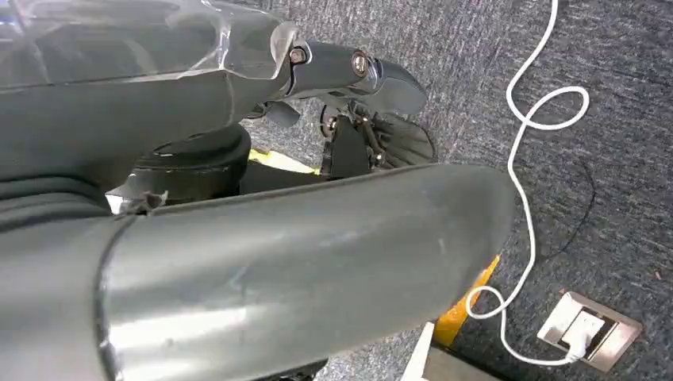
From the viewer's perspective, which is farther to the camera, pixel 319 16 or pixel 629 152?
pixel 319 16

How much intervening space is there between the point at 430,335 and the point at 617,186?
45.3 cm

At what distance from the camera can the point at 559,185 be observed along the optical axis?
23.26 inches

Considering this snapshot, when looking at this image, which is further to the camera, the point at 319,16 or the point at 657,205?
the point at 319,16

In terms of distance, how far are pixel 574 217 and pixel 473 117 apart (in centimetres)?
24.9

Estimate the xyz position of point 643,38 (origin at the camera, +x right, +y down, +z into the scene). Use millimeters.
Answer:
(444, -227, 496)

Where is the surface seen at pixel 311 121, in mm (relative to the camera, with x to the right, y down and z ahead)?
(-69, -160, 772)

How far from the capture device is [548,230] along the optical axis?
617mm

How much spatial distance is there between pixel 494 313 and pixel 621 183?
33.0cm

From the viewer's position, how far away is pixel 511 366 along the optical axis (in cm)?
70.9

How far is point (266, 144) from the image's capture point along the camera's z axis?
33.33 inches

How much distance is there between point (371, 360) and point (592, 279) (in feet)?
1.804

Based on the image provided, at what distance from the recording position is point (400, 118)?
0.666m

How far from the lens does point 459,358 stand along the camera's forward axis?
2.402 feet

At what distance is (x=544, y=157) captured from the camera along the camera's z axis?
59.0 cm

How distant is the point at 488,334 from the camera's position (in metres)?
0.715

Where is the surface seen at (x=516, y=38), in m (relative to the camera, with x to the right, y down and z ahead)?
(0.291, -0.257, 0.563)

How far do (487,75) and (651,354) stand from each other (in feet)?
1.888

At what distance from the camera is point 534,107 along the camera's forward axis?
57.4 cm

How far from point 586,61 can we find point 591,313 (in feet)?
1.463
